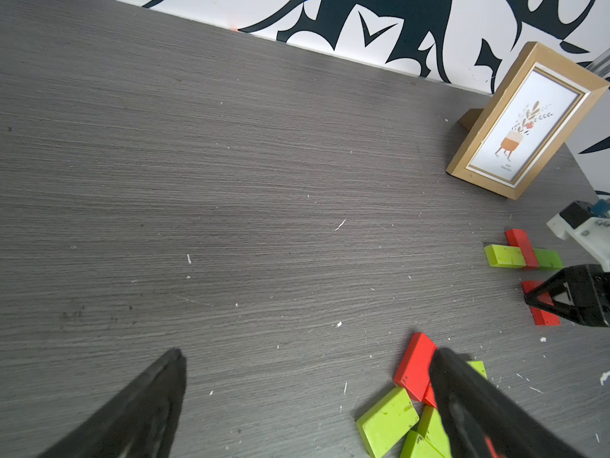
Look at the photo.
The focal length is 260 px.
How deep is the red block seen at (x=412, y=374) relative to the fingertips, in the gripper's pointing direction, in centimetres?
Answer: ~11.2 cm
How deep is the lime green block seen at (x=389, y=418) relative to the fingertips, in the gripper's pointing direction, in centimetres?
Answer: ~7.8 cm
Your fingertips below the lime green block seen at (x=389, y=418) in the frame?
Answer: no
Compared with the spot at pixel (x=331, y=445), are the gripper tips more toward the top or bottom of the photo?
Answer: top
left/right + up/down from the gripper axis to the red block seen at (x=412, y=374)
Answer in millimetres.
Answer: 117 mm right; 174 mm down
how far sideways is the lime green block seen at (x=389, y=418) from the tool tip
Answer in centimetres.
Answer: 8.4 cm right
